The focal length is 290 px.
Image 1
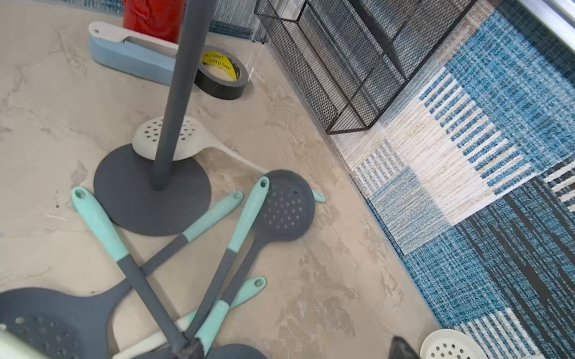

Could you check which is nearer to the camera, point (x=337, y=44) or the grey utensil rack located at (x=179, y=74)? The grey utensil rack located at (x=179, y=74)
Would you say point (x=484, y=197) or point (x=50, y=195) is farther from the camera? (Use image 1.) Point (x=484, y=197)
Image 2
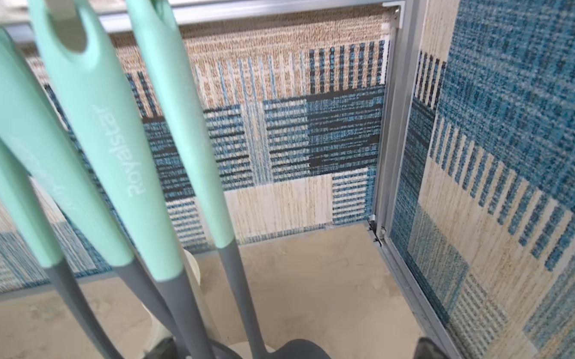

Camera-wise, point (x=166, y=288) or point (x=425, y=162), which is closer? Point (x=166, y=288)
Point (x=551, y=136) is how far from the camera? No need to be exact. 9 inches
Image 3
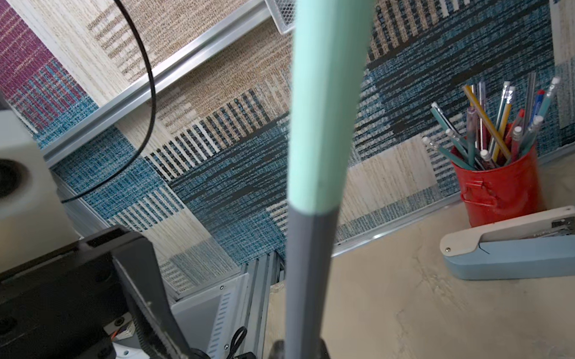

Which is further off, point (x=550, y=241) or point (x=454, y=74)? Point (x=454, y=74)
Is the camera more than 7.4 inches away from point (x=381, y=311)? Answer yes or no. Yes
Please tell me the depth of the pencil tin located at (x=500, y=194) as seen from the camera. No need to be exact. 14 inches
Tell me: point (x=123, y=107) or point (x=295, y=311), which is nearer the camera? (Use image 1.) Point (x=295, y=311)
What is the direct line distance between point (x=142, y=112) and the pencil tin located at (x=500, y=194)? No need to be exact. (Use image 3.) 22 inches
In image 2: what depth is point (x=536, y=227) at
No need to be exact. 10 inches
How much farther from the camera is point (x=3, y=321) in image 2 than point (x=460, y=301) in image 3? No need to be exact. 5 inches
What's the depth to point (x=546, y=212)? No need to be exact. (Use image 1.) 16 inches
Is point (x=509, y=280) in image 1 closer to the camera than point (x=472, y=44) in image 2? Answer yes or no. No
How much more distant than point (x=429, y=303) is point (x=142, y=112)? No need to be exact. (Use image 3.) 6 inches
